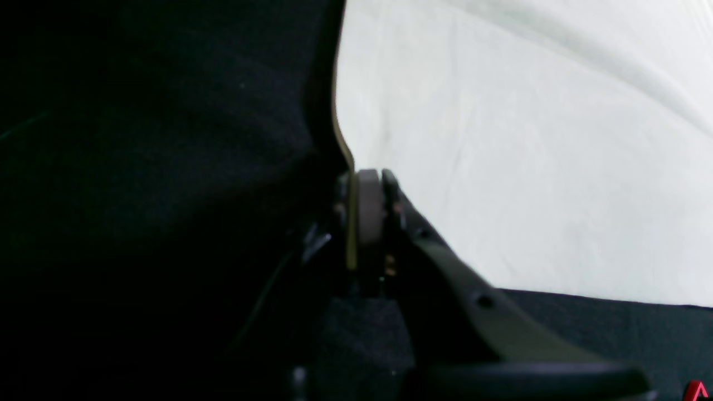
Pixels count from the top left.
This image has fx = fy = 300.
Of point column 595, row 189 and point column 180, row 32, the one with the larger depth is point column 595, row 189.
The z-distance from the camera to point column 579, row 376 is 0.043 meters.
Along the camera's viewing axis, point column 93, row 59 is 0.116 meters out.
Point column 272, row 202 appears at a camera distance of 0.129 meters.
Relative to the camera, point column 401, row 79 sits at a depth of 0.161 meters.
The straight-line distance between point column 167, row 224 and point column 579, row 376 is 0.131 meters.
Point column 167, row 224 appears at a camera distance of 0.117 meters.
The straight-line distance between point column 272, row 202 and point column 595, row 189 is 0.208 meters.
